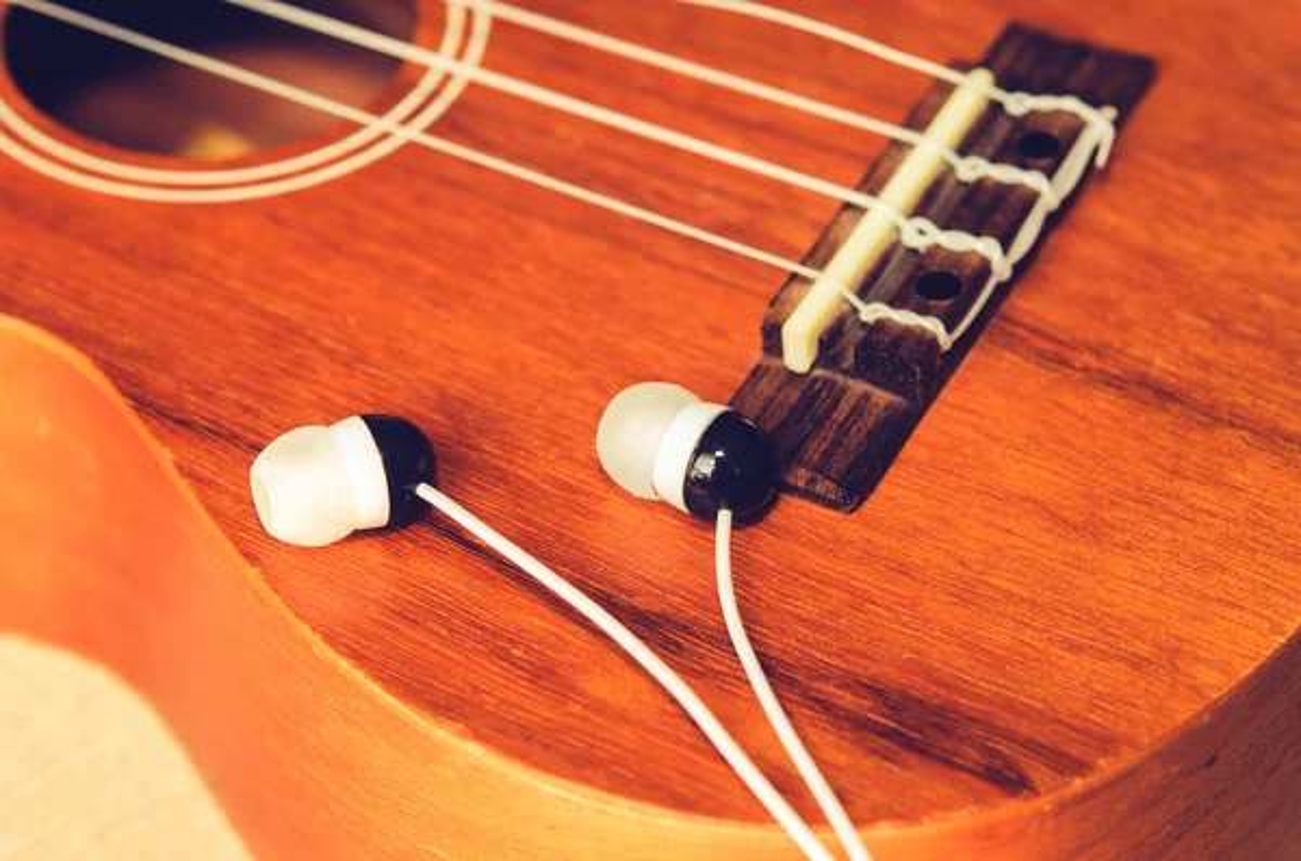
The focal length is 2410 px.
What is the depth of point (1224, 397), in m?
0.293
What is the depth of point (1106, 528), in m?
0.281
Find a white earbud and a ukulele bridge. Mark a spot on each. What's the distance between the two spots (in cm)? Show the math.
White earbud: pixel (341, 480), depth ≈ 27.5 cm
Ukulele bridge: pixel (892, 354), depth ≈ 29.3 cm
Difference across the image ≈ 6.6 cm
Depth difference = 29.3 - 27.5 = 1.8 cm
Distance = √(difference across the image² + depth difference²) = √(6.6² + 1.8²) = 6.8 cm
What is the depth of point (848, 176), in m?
0.324
